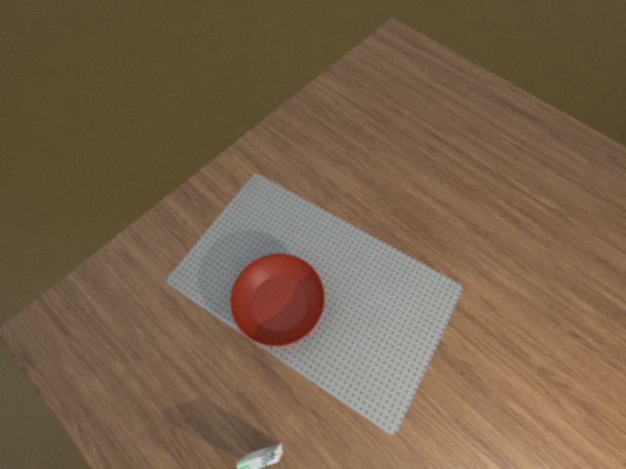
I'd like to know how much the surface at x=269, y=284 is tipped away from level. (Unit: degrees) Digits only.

1

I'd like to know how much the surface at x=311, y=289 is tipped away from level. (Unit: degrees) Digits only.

44

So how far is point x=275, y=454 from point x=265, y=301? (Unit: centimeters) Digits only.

19

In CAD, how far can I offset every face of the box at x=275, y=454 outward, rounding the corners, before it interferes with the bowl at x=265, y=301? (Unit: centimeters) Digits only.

11

